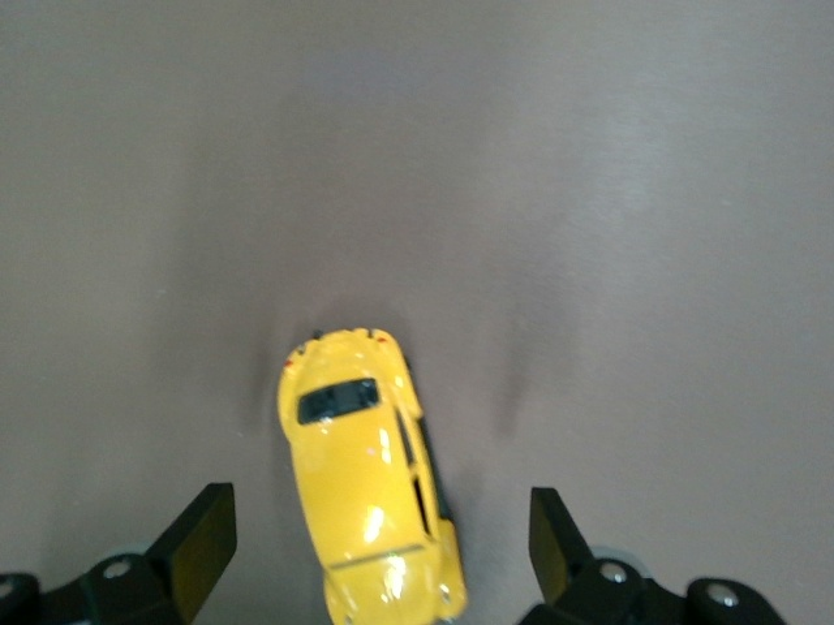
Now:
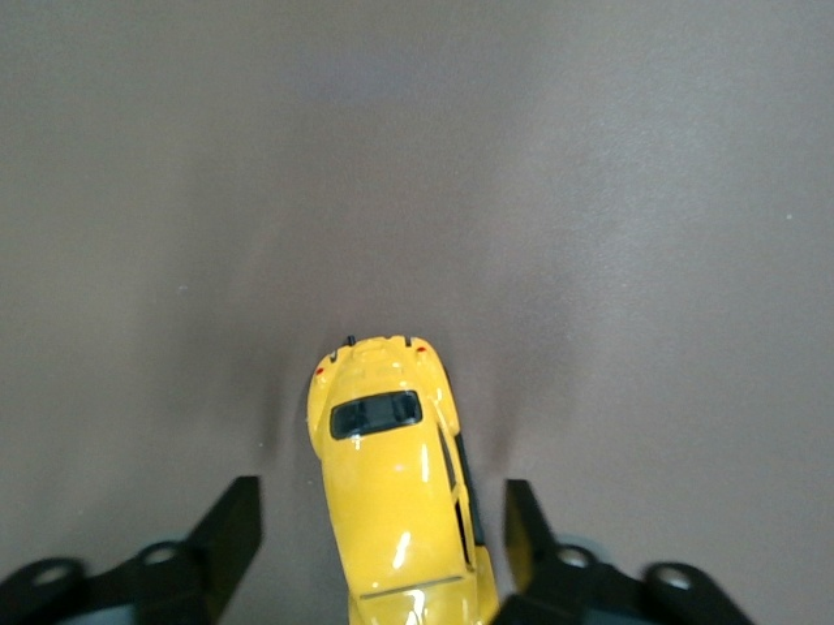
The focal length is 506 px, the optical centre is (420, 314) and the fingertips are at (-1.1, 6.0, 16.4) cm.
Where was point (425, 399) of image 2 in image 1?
[384, 385]
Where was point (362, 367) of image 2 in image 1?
[327, 359]
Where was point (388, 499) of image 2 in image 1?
[352, 478]
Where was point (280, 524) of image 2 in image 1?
[261, 504]
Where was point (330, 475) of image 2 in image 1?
[298, 458]
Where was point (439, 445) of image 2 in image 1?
[397, 427]
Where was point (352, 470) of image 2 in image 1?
[318, 453]
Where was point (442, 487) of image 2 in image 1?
[400, 465]
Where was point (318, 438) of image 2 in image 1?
[287, 424]
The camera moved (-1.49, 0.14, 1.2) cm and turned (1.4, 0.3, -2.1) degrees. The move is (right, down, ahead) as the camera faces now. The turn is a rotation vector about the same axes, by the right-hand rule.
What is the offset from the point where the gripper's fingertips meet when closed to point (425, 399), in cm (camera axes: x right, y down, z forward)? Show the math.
Match in image 1: (384, 385)
Lens distortion: small
Without the rotation = (384, 385) rotated by (-1.4, -0.3, 2.1) degrees = (378, 396)
Shift in x = 378 - 425 = -47 px
Pixels from centre = 378 - 420 = -42 px
Depth = (focal length * move right - pixels from centre * move ahead) / shift = (506 * (-1.49) - (-42) * 1.2) / (-47) = (-753.94 - (-50.4)) / (-47) = -703.54 / (-47) = 15.0 cm
Right of the camera = (x - centre x) * depth / focal length = (425 - 420) * 15.0 / 506 = 0.1 cm
Down from the camera = (y - centre y) * depth / focal length = (399 - 314) * 15.0 / 506 = 2.5 cm
From the fingertips = (right, down, depth) - fingertips = (0.1, 2.5, 15.0) - (-1.1, 6.0, 16.4) = (1.2, -3.5, -1.4) cm
Between the fingers? no
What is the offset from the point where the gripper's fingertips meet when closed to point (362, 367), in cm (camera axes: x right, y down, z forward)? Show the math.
Match in image 1: (327, 359)
Lens distortion: small
Without the rotation = (327, 359) rotated by (-1.4, -0.3, 2.1) degrees = (322, 368)
Shift in x = 322 - 362 = -40 px
Pixels from centre = 322 - 420 = -98 px
Depth = (focal length * move right - pixels from centre * move ahead) / shift = (506 * (-1.49) - (-98) * 1.2) / (-40) = (-753.94 - (-117.6)) / (-40) = -636.34 / (-40) = 15.9 cm
Right of the camera = (x - centre x) * depth / focal length = (362 - 420) * 15.9 / 506 = -1.8 cm
Down from the camera = (y - centre y) * depth / focal length = (367 - 314) * 15.9 / 506 = 1.7 cm
From the fingertips = (right, down, depth) - fingertips = (-1.8, 1.7, 15.9) - (-1.1, 6.0, 16.4) = (-0.7, -4.3, -0.5) cm
Between the fingers? no
